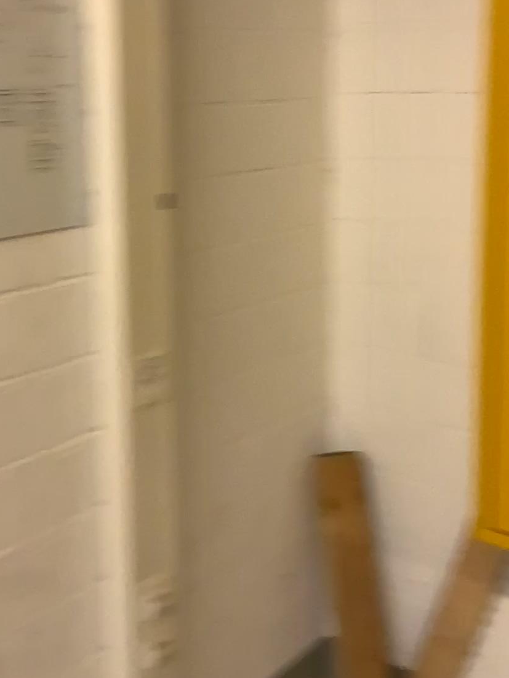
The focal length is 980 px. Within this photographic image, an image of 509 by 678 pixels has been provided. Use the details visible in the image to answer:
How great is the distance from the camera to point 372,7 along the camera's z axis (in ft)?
6.85

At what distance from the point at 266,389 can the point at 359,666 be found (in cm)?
68

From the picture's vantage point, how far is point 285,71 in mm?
2235

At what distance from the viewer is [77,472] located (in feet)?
6.15

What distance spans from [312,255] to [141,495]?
2.28 ft

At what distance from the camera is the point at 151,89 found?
191 centimetres

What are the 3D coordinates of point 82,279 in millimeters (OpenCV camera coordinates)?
(-315, -109, 1791)

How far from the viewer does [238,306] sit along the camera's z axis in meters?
2.27

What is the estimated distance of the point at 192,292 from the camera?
2.13 metres

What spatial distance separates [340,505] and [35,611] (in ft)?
2.65

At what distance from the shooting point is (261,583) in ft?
8.24

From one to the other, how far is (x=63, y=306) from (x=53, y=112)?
350mm

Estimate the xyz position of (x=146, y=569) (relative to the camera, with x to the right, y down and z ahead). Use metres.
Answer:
(-0.23, 0.48, 2.12)

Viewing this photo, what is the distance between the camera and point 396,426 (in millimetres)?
2311

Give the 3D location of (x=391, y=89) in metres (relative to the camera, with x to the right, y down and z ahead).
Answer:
(0.30, -0.54, 2.11)

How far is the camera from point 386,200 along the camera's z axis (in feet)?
7.16
